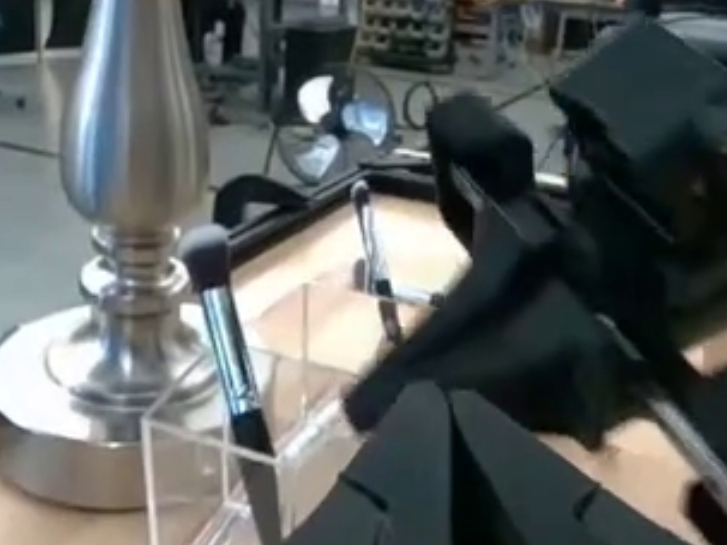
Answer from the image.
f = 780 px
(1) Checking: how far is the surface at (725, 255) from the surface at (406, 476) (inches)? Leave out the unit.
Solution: 7
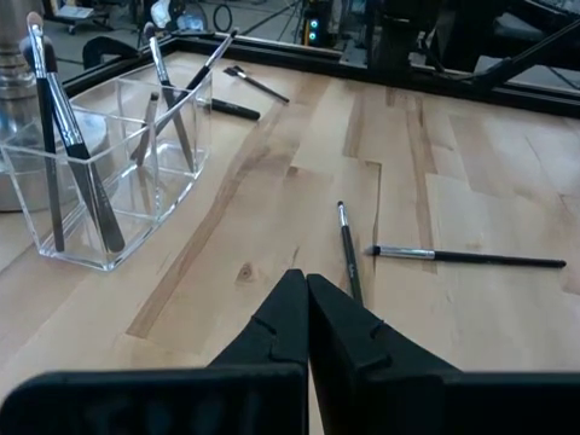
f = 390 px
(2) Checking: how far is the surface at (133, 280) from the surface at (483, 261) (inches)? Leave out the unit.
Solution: 10
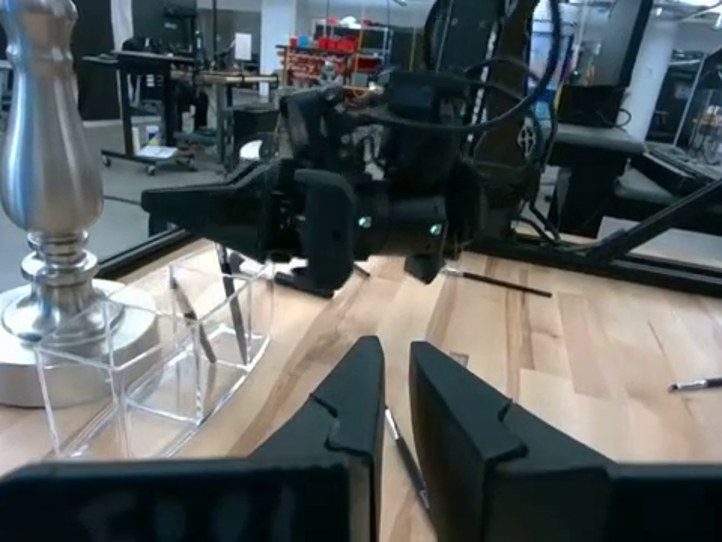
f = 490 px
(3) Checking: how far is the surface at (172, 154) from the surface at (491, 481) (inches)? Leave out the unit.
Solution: 179
